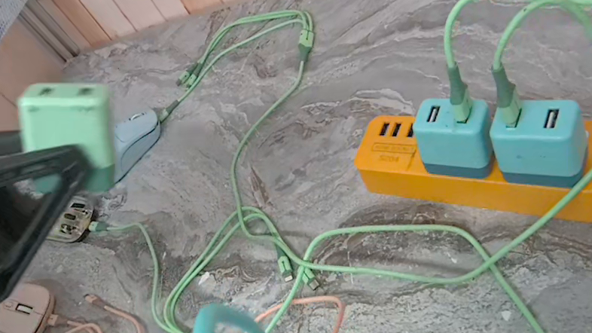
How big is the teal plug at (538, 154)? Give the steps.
Real size ≈ 4.9 cm
Edges: (538, 101), (538, 184)
Apparent size = 184 − 101 = 83 px
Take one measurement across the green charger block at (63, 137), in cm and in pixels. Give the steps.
Real size ≈ 4.1 cm
Edges: (22, 141), (112, 134)
Apparent size = √((112 − 22)² + (141 − 134)²) = 90 px
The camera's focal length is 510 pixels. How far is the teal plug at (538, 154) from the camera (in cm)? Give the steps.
Distance = focal length × real size / apparent size = 510 × 4.9 / 83 = 30.1 cm
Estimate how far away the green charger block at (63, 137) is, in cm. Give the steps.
Distance = focal length × real size / apparent size = 510 × 4.1 / 90 = 23.2 cm
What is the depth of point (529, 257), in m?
0.317
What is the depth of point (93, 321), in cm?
51.6
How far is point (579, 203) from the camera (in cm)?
30.0
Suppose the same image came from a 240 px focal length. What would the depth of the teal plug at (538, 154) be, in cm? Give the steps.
Distance = focal length × real size / apparent size = 240 × 4.9 / 83 = 14.2 cm
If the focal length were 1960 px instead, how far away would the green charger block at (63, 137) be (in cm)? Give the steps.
Distance = focal length × real size / apparent size = 1960 × 4.1 / 90 = 89.3 cm
